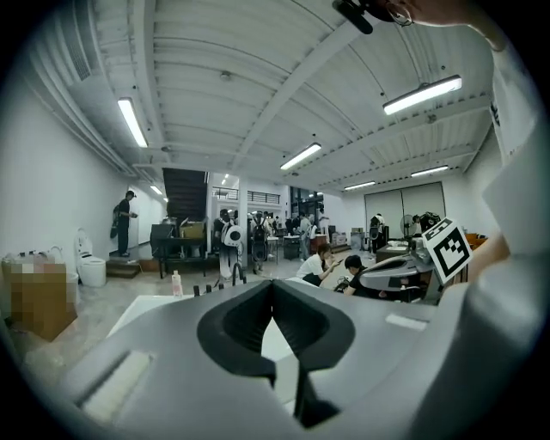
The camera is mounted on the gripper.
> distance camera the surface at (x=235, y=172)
12.4 ft.
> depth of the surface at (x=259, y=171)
13.8 ft.
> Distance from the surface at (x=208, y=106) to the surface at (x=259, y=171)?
8.9 ft.
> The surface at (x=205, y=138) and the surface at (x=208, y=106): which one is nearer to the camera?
The surface at (x=208, y=106).
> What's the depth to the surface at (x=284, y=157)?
11.3 ft.
